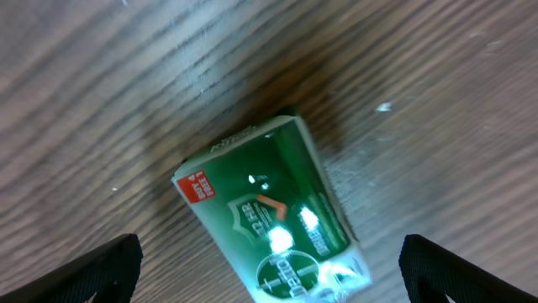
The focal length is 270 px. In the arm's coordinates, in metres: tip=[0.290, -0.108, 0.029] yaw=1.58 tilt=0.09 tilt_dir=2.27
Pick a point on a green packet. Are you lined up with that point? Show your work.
Green packet: pixel (253, 186)
Spot straight below the gripper: (264, 233)
Offset right in the image ≈ -0.004 m
Offset up in the image ≈ 0.020 m
Image right, in the arm's axes = (cos(yaw), sin(yaw)) = (cos(1.58), sin(1.58)) = (-0.009, 1.000)
Image up, in the arm's axes = (-sin(yaw), cos(yaw)) = (-1.000, -0.009)
Move = offset right × image right + offset up × image up = -0.004 × (-0.009, 1.000) + 0.020 × (-1.000, -0.009) = (-0.020, -0.004) m
Goal = tip + move = (0.290, -0.108) + (-0.020, -0.004) = (0.270, -0.112) m
Distance to move = √((-0.020)² + (-0.004)²) = 0.02040 m
Lined up (within 0.02 m)? 0.02040 ≥ 0.02, so no
